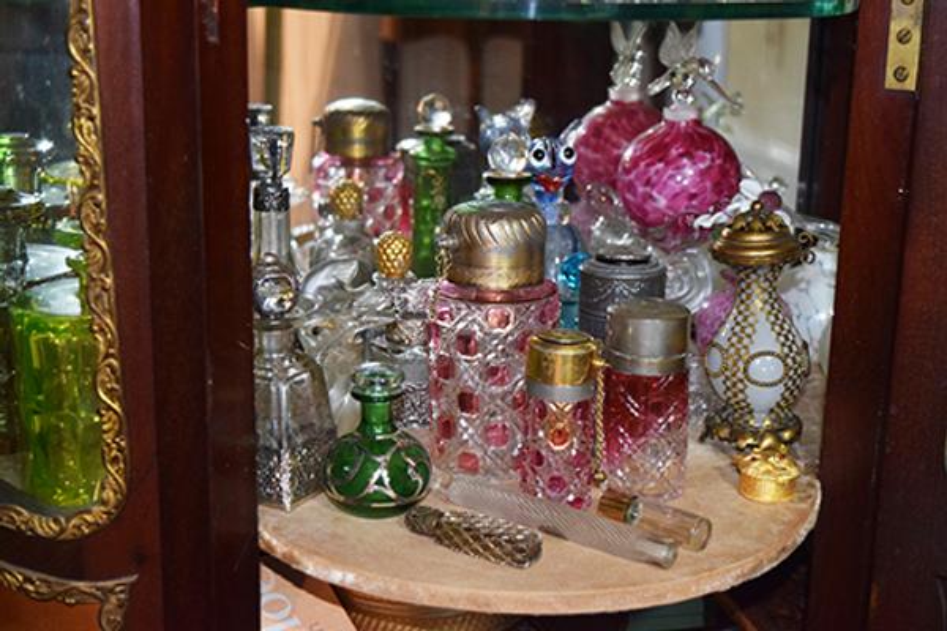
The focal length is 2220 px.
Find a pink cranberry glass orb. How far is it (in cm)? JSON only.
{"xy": [677, 174], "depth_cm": 119.7}
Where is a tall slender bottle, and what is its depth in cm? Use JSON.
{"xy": [430, 180], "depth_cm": 127.7}
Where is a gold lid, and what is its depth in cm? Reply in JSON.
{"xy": [496, 245], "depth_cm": 101.9}
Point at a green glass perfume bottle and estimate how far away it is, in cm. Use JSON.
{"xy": [59, 392], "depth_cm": 96.7}
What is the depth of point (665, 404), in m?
1.035
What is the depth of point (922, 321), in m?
0.969
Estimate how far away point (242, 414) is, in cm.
98.2
